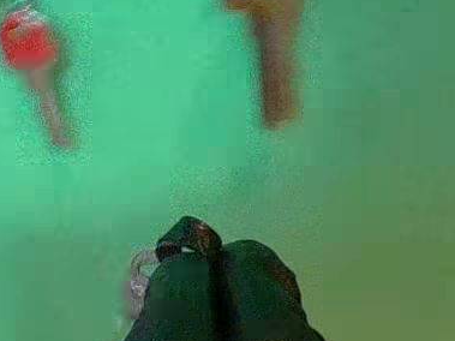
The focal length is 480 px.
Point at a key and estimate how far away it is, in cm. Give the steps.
Pixel: (23, 34)
Endpoints: (16, 11), (62, 147)
Apparent size = sqrt((62 - 16)**2 + (147 - 11)**2) = 144 px
Real size ~ 4.2 cm
Depth = focal length * real size / apparent size = 480 * 4.2 / 144 = 14.0 cm
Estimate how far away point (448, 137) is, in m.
0.104
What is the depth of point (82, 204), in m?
0.171
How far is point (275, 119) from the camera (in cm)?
11.9
